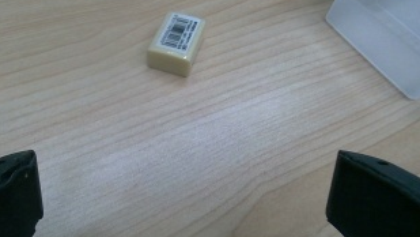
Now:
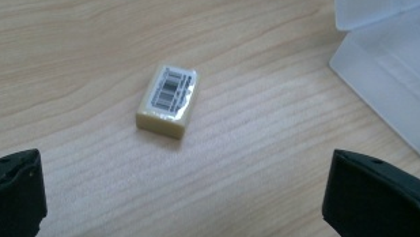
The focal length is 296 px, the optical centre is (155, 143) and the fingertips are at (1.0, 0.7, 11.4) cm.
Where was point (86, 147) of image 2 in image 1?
[102, 81]
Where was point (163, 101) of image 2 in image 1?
[171, 40]
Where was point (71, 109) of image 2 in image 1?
[89, 51]
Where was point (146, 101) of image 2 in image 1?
[156, 40]
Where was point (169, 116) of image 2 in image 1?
[176, 52]
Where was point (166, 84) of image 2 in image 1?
[174, 27]
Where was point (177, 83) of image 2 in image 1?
[184, 27]
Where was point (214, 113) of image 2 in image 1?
[217, 57]
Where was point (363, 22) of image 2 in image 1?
out of view
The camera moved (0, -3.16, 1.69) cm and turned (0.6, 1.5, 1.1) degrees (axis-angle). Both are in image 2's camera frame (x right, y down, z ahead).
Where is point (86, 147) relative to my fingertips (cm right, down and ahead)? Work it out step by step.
Same point in image 1: (102, 81)
Lens distortion: small
With the camera's turn undone = (102, 81) rotated by (-0.6, -1.5, -1.1) degrees = (93, 85)
Disparity in y = 85 − 147 = -62 px
Pixels from centre = 85 − 143 = -58 px
Depth = (focal length × move down − pixels from centre × move ahead) / disparity = (296 × (-3.16) − (-58) × 1.69) / (-62) = (-935.36 − (-98.02)) / (-62) = -837.34 / (-62) = 13.5 cm
Right of the camera = (x − centre x) × depth / focal length = (86 − 155) × 13.5 / 296 = -3.1 cm
Down from the camera = (y − centre y) × depth / focal length = (147 − 143) × 13.5 / 296 = 0.2 cm
From the fingertips = (right, down, depth) − fingertips = (-3.1, 0.2, 13.5) − (1.0, 0.7, 11.4) = (-4.1, -0.5, 2.1) cm
If I closed now, would that point be between the fingertips? no
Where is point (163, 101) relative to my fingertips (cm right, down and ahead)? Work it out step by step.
Same point in image 1: (171, 40)
Lens distortion: small
With the camera's turn undone = (171, 40) rotated by (-0.6, -1.5, -1.1) degrees = (161, 43)
Disparity in y = 43 − 101 = -58 px
Pixels from centre = 43 − 143 = -100 px
Depth = (focal length × move down − pixels from centre × move ahead) / disparity = (296 × (-3.16) − (-100) × 1.69) / (-58) = (-935.36 − (-169)) / (-58) = -766.36 / (-58) = 13.2 cm
Right of the camera = (x − centre x) × depth / focal length = (163 − 155) × 13.2 / 296 = 0.4 cm
Down from the camera = (y − centre y) × depth / focal length = (101 − 143) × 13.2 / 296 = -1.9 cm
From the fingertips = (right, down, depth) − fingertips = (0.4, -1.9, 13.2) − (1.0, 0.7, 11.4) = (-0.6, -2.6, 1.8) cm
If I closed now, would that point be between the fingertips? no
